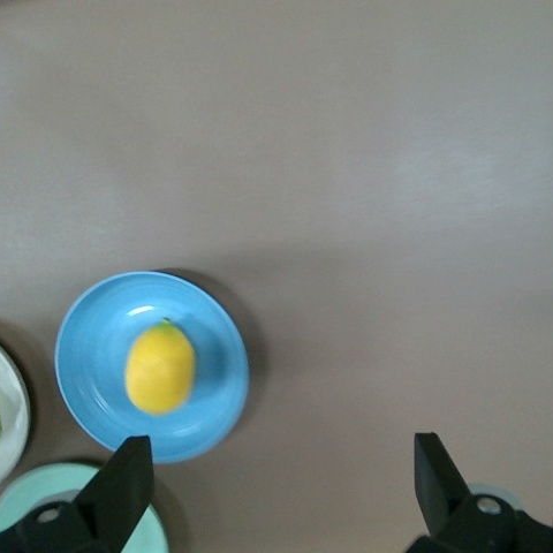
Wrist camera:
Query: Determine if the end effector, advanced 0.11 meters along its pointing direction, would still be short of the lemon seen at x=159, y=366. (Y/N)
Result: Y
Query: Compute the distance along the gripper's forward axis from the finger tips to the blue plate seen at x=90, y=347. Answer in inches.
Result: 11.6 inches
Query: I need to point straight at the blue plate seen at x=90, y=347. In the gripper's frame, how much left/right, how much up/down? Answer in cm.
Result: Left: 21.8 centimeters, then down: 4.6 centimeters
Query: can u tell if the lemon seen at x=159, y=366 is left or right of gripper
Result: Left
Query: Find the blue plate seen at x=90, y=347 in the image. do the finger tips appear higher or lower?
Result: Lower
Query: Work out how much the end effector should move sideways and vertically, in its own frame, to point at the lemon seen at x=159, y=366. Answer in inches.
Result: Left: 5.0 inches, then down: 1.9 inches
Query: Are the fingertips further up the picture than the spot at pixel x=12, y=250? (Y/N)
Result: N
